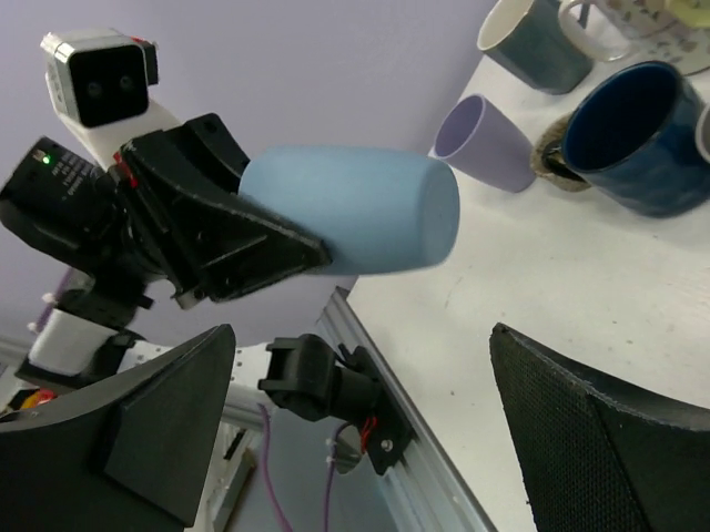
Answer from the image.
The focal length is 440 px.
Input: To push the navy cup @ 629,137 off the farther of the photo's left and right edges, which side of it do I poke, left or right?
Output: right
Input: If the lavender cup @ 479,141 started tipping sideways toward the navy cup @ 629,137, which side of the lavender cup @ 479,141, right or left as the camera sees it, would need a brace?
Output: right
